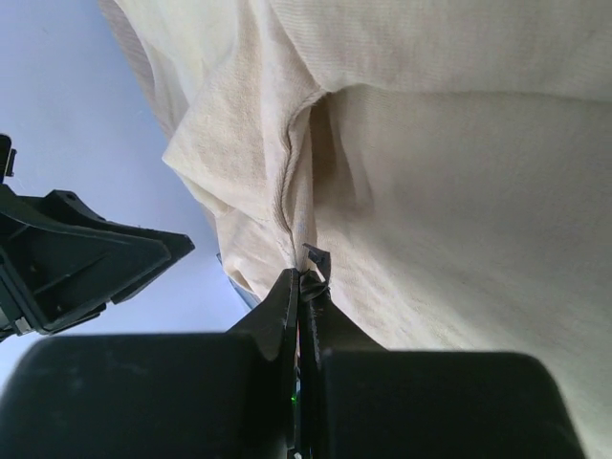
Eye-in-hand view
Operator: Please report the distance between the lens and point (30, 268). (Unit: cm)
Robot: 23.0 cm
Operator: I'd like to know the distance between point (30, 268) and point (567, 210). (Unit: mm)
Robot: 274 mm
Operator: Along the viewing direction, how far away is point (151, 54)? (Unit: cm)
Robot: 26.3 cm
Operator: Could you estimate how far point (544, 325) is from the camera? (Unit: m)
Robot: 0.090 m
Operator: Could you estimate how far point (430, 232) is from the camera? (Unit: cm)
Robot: 10.8 cm
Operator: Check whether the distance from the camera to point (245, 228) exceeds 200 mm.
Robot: yes
